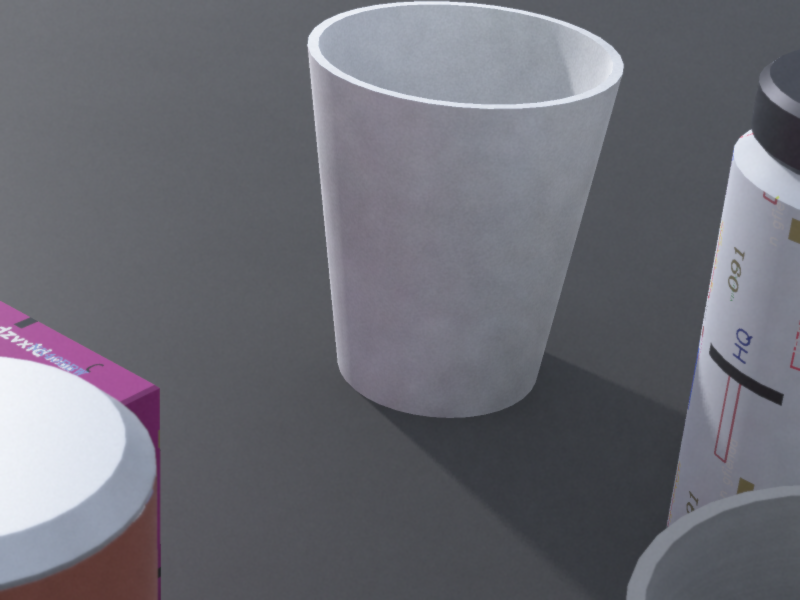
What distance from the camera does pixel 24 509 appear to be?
7.80 inches

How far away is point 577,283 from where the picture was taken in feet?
1.834

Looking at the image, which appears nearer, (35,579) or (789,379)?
(35,579)

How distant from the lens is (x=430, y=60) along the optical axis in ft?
1.627

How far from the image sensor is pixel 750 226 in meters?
0.351

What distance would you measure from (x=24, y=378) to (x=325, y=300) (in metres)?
0.311

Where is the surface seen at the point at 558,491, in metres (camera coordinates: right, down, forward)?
(0.044, 0.054, 0.445)

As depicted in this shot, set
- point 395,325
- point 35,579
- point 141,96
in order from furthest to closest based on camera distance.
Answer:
1. point 141,96
2. point 395,325
3. point 35,579

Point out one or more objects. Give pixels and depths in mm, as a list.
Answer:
- cup [453, 192]: 429 mm

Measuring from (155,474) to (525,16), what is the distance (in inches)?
11.91

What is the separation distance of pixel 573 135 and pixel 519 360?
0.250ft

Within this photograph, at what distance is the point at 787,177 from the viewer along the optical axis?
1.127 ft

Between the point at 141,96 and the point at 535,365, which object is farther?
the point at 141,96

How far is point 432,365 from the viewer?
1.521 ft

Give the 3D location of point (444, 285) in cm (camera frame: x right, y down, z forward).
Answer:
(1.3, -0.4, 44.7)

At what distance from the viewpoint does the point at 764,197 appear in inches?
13.61

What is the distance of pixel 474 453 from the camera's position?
18.07 inches

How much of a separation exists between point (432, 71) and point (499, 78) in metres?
0.021
